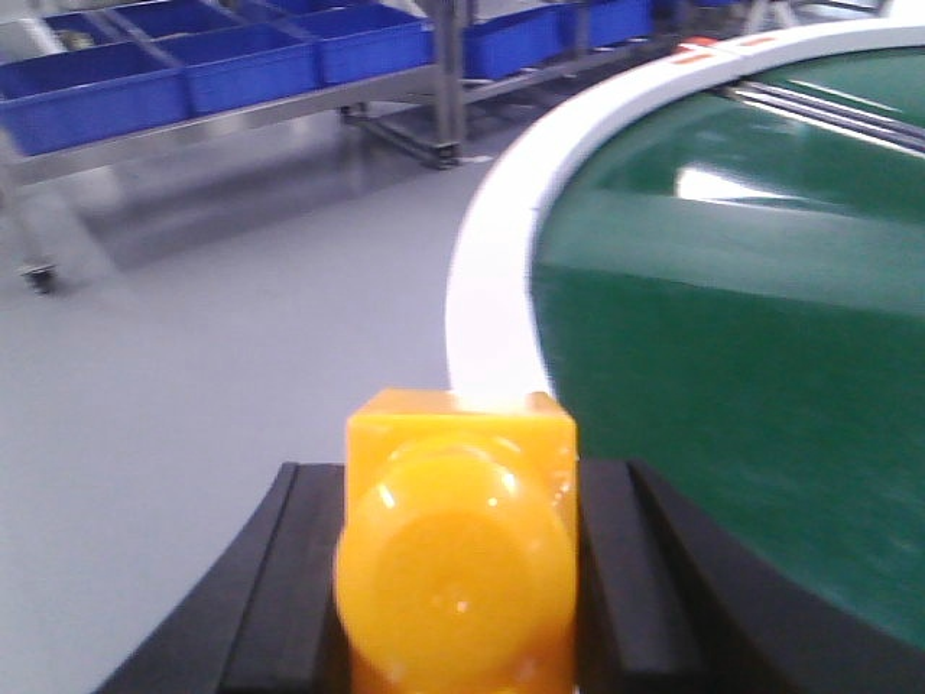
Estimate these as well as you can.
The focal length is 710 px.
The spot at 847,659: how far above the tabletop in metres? 0.283
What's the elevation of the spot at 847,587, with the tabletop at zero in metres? 0.026
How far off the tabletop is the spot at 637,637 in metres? 0.272
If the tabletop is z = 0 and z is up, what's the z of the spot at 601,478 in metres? 0.265
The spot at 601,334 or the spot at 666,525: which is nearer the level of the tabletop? spot at 601,334
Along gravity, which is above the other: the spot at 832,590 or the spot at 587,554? spot at 587,554
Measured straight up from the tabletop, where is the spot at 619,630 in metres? 0.272
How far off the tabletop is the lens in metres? 0.347
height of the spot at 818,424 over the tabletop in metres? 0.000
